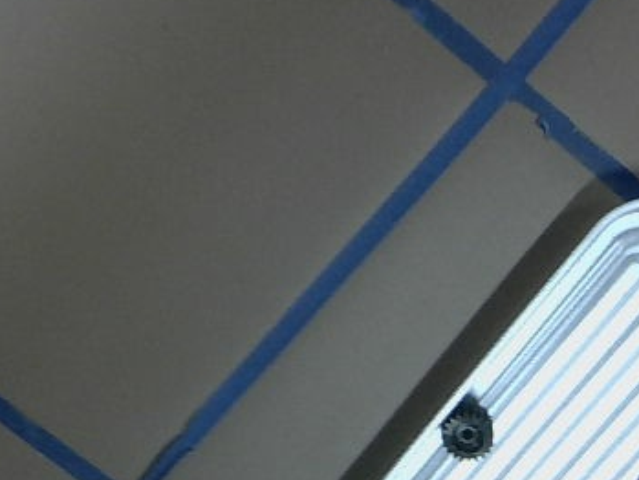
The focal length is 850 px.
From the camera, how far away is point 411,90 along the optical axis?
33.0 cm

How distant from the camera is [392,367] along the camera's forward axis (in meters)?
0.359

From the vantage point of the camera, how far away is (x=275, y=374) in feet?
1.181

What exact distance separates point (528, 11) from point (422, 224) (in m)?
0.092

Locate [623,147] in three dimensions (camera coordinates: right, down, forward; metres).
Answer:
(0.119, -0.036, 0.335)

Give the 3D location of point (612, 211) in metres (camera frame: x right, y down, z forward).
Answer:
(0.113, -0.011, 0.331)

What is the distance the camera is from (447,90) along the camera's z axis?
1.083 ft

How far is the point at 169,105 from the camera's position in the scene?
332 millimetres

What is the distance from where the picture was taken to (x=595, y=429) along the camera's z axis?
36.2 cm

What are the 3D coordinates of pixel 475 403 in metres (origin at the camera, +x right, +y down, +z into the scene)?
(0.064, 0.068, 0.358)

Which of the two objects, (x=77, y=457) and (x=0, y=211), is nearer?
(x=0, y=211)

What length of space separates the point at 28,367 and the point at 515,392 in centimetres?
20.4

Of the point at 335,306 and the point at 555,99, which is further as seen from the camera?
the point at 335,306

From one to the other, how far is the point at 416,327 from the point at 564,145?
0.094 m

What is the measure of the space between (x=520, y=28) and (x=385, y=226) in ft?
0.306

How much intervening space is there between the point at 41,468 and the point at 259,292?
124 mm

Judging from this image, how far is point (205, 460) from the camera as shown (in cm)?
37.0

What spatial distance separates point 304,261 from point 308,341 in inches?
1.36

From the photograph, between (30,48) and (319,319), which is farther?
(319,319)

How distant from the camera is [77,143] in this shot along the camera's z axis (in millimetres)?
336

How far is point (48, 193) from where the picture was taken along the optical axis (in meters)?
0.342
